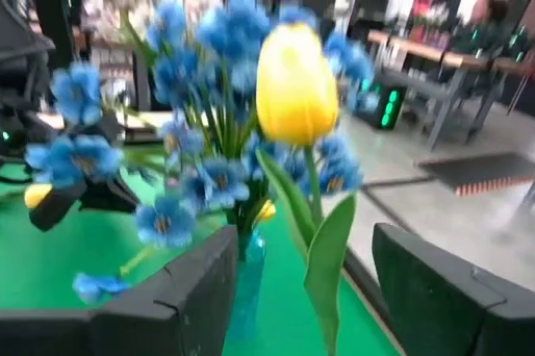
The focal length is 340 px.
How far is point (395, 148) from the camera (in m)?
3.080
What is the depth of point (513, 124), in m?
4.081
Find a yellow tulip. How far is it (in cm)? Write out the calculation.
Position in the image: (296, 84)
Edge pixels: (257, 84), (335, 84)
Apparent span = 335 − 257 = 78 px
Actual span ≈ 3.3 cm
Depth = focal length × actual span / apparent span = 340 × 3.3 / 78 = 14.4 cm
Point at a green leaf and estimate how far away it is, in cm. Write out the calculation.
Position in the image: (328, 244)
Edge pixels: (306, 272), (339, 277)
Apparent span = √((339 − 306)² + (277 − 272)²) = 33 px
Actual span ≈ 1.5 cm
Depth = focal length × actual span / apparent span = 340 × 1.5 / 33 = 15.5 cm
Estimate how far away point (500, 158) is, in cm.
314.3
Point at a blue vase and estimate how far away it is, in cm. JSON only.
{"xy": [250, 264], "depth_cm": 33.1}
